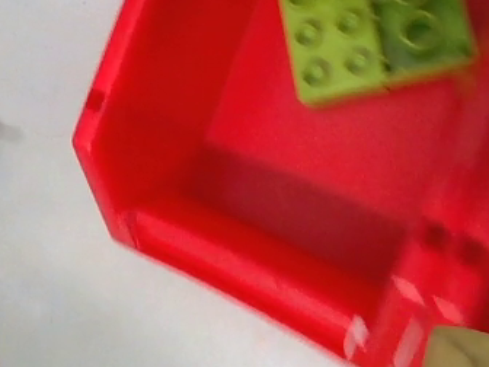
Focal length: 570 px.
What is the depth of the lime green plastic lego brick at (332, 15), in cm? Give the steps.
True size ~ 3.3 cm
Endpoints: (284, 26), (370, 7)
Size in pixels = sqrt((370 - 284)**2 + (26 - 7)**2) = 88 px
Distance = focal length * true size / size in pixels = 570 * 3.3 / 88 = 21.4 cm
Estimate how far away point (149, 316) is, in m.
0.265
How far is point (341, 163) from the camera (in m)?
0.233
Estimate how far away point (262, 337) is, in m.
0.243
